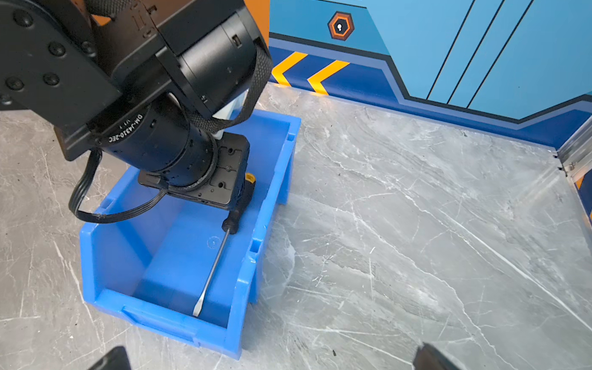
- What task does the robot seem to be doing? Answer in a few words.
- Handling a tool in a container
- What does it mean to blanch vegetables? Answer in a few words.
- Boil briefly, then cool quickly
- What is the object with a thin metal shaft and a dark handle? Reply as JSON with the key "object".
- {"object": "screwdriver"}
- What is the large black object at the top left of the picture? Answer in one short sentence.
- It is part of a robot arm.
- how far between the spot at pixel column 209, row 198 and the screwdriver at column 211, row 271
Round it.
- 4 inches
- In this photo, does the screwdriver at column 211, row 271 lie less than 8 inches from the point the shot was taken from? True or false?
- false
